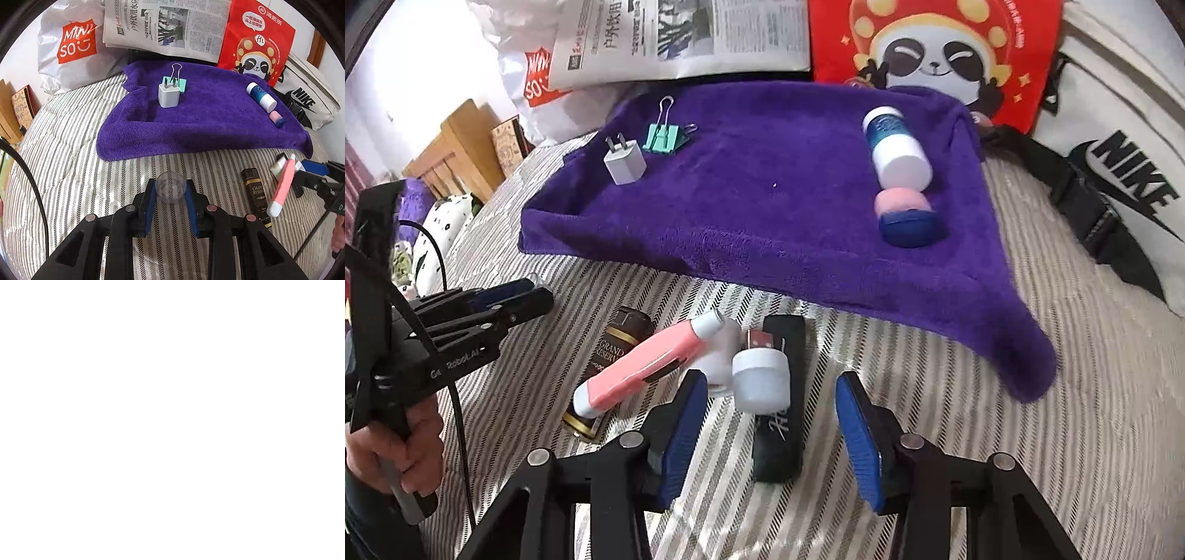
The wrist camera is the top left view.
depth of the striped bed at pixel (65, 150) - 5.4in
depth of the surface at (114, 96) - 8.3in
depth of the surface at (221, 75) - 10.2in
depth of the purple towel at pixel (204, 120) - 7.1in
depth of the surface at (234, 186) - 5.2in
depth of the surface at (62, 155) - 5.2in
